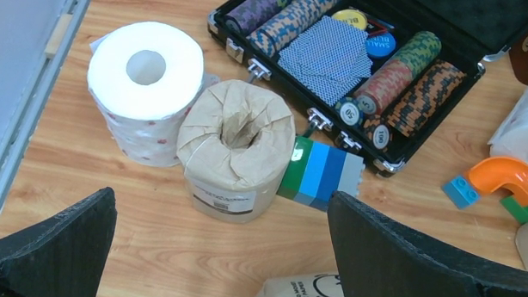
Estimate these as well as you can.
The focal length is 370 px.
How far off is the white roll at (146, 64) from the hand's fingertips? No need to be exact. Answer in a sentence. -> The separation between the fingertips and the white roll at (146, 64) measures 24 cm.
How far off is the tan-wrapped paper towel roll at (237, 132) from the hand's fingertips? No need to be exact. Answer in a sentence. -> The separation between the fingertips and the tan-wrapped paper towel roll at (237, 132) measures 19 cm.
